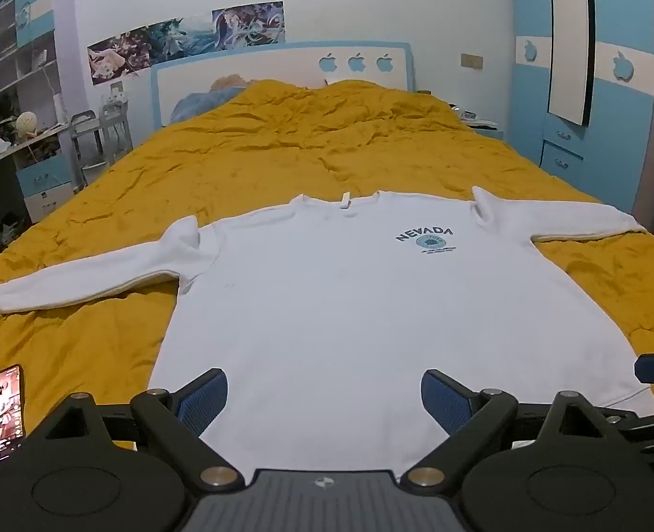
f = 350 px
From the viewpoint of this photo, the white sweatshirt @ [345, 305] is 389 mm away.
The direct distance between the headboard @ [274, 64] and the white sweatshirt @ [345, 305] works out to 1941 mm.
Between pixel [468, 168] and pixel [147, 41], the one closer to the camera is pixel [468, 168].
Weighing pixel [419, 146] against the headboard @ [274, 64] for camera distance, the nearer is pixel [419, 146].
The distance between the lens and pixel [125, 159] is 1054 mm.
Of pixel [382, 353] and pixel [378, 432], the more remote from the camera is pixel [382, 353].
